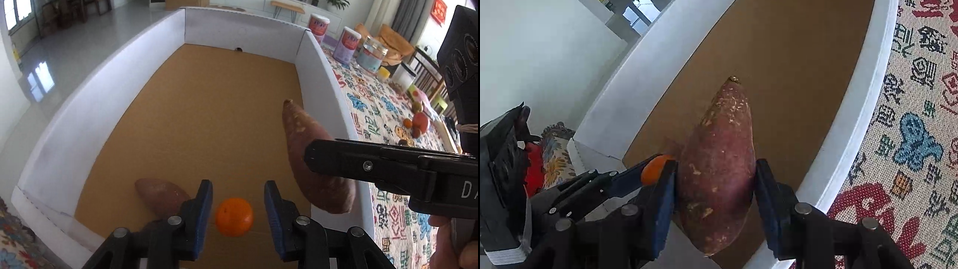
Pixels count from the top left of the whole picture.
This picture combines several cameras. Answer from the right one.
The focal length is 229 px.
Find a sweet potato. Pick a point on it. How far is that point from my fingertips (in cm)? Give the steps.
Where the fingertips would meet: pixel (716, 170), depth ≈ 12.9 cm
Sweet potato: pixel (719, 171), depth ≈ 10.3 cm
Ahead = object depth - fingertip depth = 10.3 - 12.9 = -2.6 cm
Right of the fingertips ≈ 0.1 cm
Down from the fingertips ≈ -0.7 cm
Straight-line distance = √(ahead² + right² + down²) = √((-2.6)² + 0.1² + (-0.7)²) = 2.7 cm
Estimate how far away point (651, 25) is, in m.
0.32
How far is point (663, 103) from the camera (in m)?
0.37
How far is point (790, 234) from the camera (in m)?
0.07
